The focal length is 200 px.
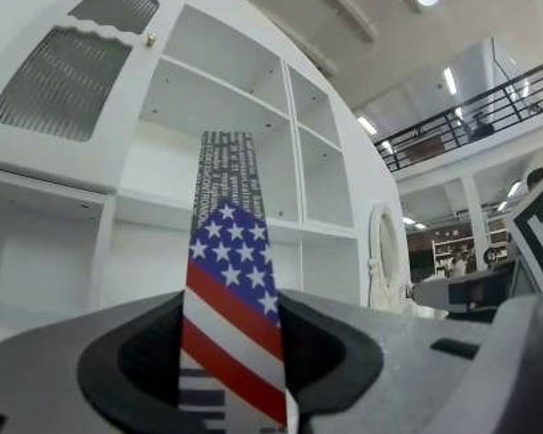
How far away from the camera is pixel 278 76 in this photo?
0.619 metres

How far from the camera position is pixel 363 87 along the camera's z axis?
15.082 ft

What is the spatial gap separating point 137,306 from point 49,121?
31.0 centimetres

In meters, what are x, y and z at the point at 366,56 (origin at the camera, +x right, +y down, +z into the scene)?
(2.804, -4.217, 4.377)

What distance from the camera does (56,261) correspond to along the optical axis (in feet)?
0.919

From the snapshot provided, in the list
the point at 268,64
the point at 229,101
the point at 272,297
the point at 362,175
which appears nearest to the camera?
the point at 272,297

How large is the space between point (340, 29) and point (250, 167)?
20.060 ft

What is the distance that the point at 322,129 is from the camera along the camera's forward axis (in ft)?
2.688

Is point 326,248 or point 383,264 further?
point 383,264

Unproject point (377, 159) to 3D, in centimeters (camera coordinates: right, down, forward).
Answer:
(114.3, -58.8, 202.7)

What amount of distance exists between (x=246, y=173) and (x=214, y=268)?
64 millimetres

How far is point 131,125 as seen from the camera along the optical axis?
9.42 inches

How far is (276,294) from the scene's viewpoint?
4.06 inches

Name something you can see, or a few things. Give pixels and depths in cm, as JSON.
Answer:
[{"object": "book", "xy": [230, 257], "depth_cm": 10.6}]

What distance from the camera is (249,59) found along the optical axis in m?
0.610

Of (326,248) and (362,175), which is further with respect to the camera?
(362,175)

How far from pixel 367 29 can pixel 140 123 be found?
20.225 feet

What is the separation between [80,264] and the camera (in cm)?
31.8
